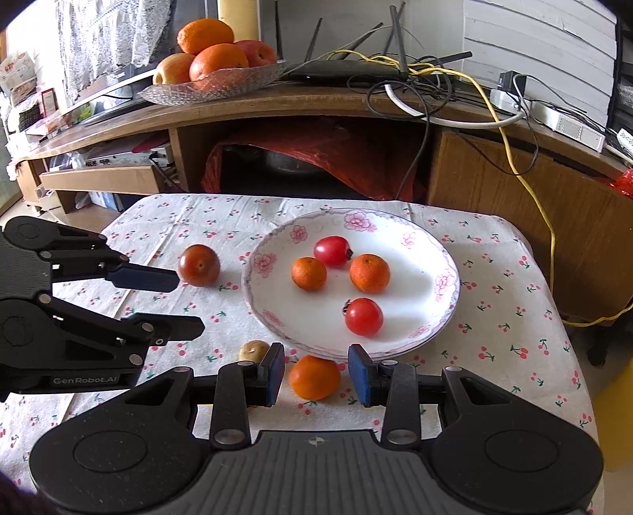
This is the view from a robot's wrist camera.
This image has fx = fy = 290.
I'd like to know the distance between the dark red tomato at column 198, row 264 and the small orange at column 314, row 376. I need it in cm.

14.8 centimeters

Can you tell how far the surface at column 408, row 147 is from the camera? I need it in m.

0.487 meters or so.

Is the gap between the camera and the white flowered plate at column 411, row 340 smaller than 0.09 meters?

no

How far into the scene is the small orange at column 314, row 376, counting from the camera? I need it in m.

0.179 meters or so.

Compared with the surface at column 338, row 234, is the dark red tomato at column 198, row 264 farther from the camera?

no

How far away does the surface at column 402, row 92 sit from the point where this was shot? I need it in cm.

Looks like 29.4 centimeters.

